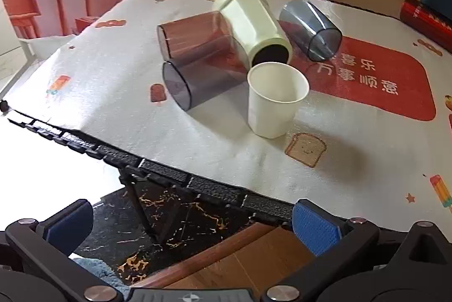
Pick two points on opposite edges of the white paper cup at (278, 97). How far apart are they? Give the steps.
Actual span ~ 8.4 cm
Opposite edges: (278, 62), (278, 137)
Span in the image = 137 - 62 = 75 px
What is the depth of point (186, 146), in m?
0.35
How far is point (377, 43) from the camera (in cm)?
48.3
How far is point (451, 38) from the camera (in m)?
0.44
